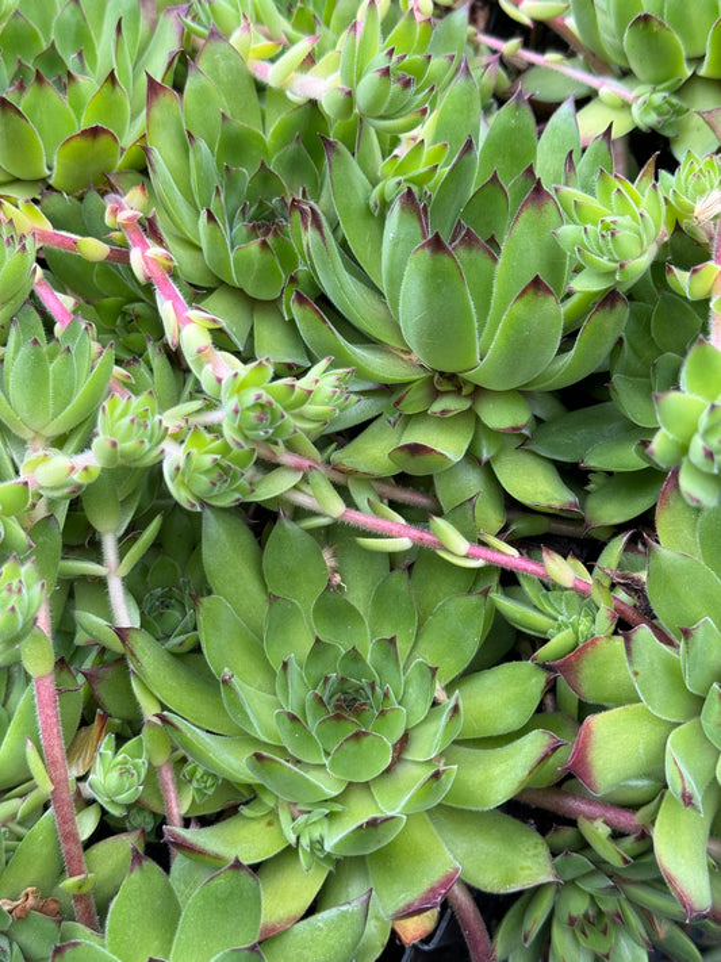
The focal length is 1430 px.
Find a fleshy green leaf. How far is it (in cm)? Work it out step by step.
Pixel: (438, 309)
Edge pixels: (424, 241), (451, 370)
Apparent span = sqrt((451 - 424)**2 + (370 - 241)**2) = 132 px
True span ~ 2.4 cm
Depth = focal length * true span / apparent span = 1430 * 2.4 / 132 = 26.0 cm
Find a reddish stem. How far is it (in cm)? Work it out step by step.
Pixel: (62, 793)
Edge pixels: (41, 677), (87, 926)
Apparent span = sqrt((87 - 41)**2 + (926 - 677)**2) = 253 px
True span ~ 4.5 cm
Depth = focal length * true span / apparent span = 1430 * 4.5 / 253 = 25.4 cm
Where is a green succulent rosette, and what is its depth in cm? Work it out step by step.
Pixel: (456, 309)
Edge pixels: (460, 81), (476, 524)
Apparent span = sqrt((476 - 460)**2 + (524 - 81)**2) = 443 px
True span ~ 8.4 cm
Depth = focal length * true span / apparent span = 1430 * 8.4 / 443 = 27.1 cm
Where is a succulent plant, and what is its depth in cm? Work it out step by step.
Pixel: (613, 230)
Edge pixels: (587, 290), (648, 164)
Apparent span = sqrt((648 - 587)**2 + (290 - 164)**2) = 140 px
True span ~ 2.5 cm
Depth = focal length * true span / apparent span = 1430 * 2.5 / 140 = 25.5 cm
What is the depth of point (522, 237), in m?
0.259
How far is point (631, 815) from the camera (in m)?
0.263
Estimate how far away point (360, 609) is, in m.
0.276
